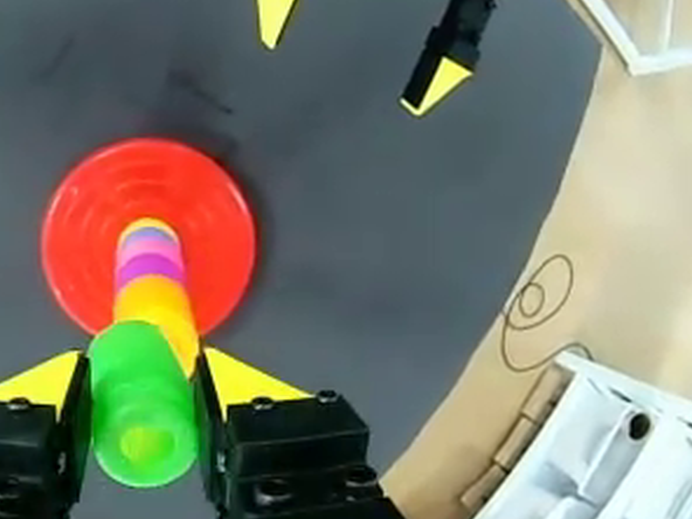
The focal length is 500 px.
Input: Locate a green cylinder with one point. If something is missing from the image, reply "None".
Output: <139, 424>
